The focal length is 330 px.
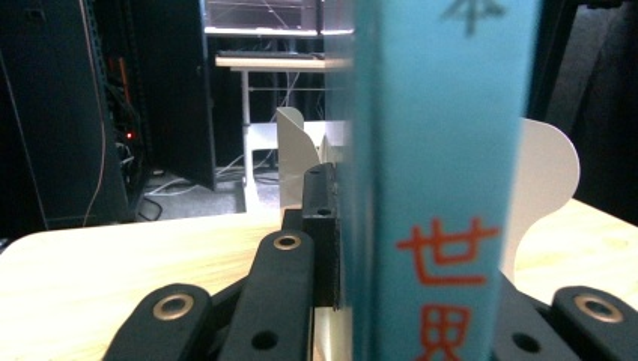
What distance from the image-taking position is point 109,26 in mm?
1610

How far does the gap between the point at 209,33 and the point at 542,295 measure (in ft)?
5.11

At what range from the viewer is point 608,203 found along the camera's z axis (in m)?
1.17

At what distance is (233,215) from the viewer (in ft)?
1.47

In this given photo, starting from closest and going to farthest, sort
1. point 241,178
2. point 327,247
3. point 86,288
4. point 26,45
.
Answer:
point 327,247 < point 86,288 < point 26,45 < point 241,178

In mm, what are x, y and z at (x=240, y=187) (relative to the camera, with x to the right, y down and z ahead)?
(-458, 41, 1923)

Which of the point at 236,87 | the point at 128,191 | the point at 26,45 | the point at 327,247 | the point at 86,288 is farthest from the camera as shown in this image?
the point at 236,87

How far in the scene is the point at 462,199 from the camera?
39 mm

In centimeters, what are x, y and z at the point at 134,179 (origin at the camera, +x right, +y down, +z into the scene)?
(-90.1, -0.3, 159.7)

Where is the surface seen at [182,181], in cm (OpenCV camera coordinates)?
(-81.4, 0.5, 196.3)

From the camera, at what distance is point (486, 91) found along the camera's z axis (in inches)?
1.41

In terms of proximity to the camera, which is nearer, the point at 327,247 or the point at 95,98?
the point at 327,247

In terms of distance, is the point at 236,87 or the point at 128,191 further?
the point at 236,87

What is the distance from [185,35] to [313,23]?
0.60m

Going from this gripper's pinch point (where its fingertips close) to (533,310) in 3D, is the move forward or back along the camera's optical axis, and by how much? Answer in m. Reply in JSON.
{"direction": "back", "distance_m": 0.055}

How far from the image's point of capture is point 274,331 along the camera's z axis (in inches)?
2.04

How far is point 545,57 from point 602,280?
1.16 m

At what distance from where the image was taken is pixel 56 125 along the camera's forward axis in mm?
1104

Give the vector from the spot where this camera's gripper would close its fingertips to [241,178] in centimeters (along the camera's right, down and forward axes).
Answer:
(-47.5, -1.9, 187.4)

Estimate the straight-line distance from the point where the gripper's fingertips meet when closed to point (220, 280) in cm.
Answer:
25.8

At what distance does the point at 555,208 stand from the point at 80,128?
135.9 centimetres

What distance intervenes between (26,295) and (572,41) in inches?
65.14

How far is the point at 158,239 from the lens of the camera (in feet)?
1.26

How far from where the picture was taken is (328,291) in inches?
3.45

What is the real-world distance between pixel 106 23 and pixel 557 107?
2084 millimetres

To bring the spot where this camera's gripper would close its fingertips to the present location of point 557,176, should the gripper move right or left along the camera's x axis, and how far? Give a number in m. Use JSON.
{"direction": "right", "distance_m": 0.180}

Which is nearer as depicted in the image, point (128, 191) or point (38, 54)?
point (38, 54)
